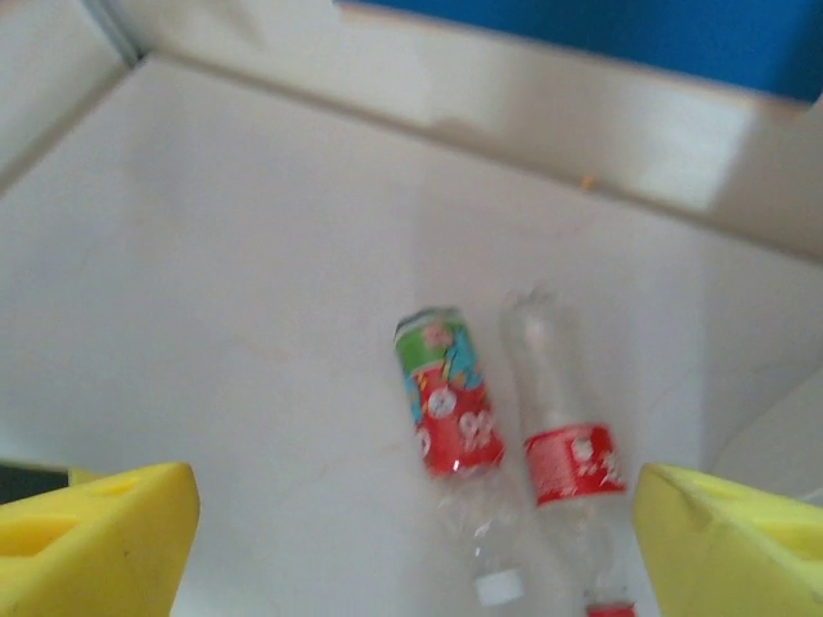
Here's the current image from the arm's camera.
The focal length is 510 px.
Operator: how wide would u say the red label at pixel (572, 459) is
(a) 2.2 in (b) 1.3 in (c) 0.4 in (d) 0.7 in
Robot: (a)
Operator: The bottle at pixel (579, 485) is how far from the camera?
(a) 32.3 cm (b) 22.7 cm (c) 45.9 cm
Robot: (a)
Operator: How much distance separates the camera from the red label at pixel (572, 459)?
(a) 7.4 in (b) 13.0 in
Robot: (b)
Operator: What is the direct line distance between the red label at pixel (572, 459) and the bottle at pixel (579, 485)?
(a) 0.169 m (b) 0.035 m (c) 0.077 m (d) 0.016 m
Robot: (d)
